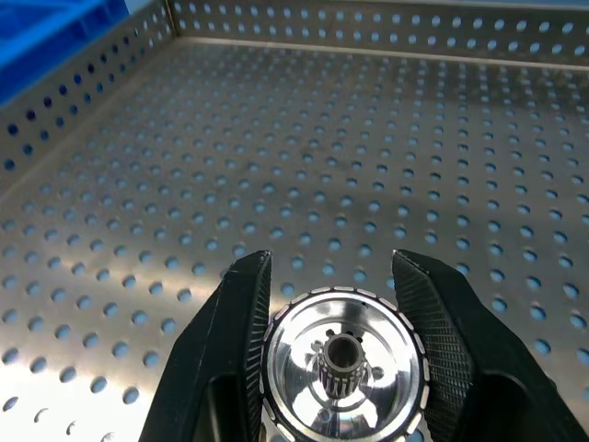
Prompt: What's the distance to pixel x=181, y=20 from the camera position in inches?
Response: 14.3

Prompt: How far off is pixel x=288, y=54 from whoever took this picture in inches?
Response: 13.5

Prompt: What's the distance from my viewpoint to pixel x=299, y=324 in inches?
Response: 3.2

